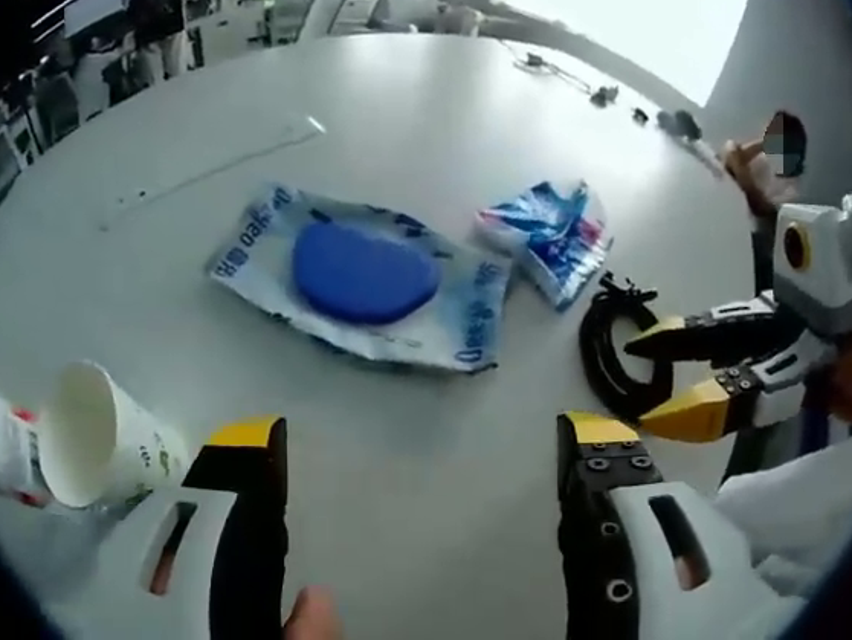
Q1. the blue disc how wide
A1. I'd estimate 10.4 centimeters.

Q2. Depth-wise, the blue disc or the thin white stick: which comes first?
A2. The blue disc is closer.

